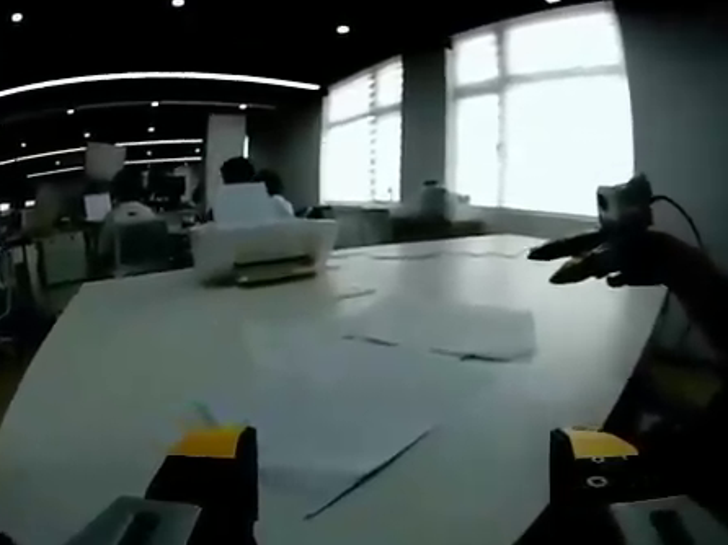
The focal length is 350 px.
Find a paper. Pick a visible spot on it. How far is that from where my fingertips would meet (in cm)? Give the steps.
Where the fingertips would meet: at (388, 406), depth ≈ 12.4 cm
Paper: at (444, 328), depth ≈ 55.8 cm
Ahead = object depth − fingertip depth = 55.8 − 12.4 = 43.4 cm
Right of the fingertips ≈ 8.3 cm
Down from the fingertips ≈ 4.0 cm
Total distance = √(ahead² + right² + down²) = √(43.4² + 8.3² + 4.0²) = 44.4 cm
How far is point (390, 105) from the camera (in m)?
3.534
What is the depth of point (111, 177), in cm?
220.2
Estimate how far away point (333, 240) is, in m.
1.017
